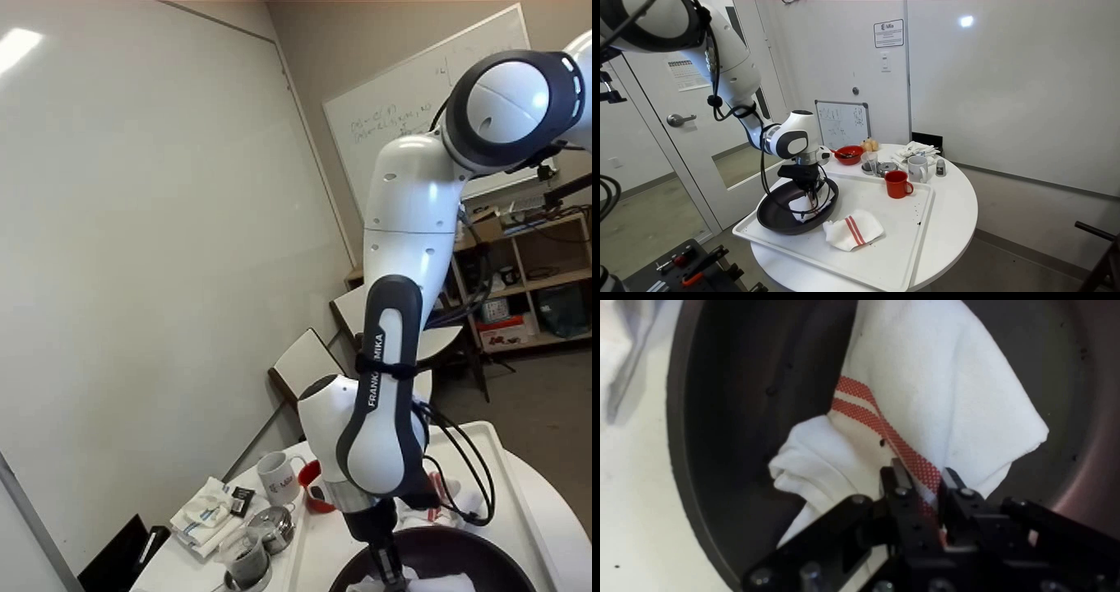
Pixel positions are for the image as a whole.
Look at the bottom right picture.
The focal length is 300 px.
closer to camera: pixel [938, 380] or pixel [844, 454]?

pixel [938, 380]

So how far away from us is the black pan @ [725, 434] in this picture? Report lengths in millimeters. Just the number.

164

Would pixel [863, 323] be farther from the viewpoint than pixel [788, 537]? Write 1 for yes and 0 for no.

0

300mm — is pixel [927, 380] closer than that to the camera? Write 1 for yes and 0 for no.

1

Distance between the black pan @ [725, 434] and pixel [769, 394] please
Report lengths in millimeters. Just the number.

35

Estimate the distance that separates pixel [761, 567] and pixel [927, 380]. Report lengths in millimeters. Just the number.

103

